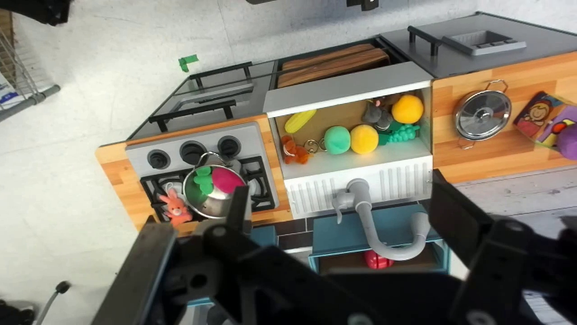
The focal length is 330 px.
**Which side of the image has the steel lid in it, right or left?**
right

**Approaching the green ball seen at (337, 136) to sweep it apart from the steel lid: come at it from the left or right, in camera terms?**
right

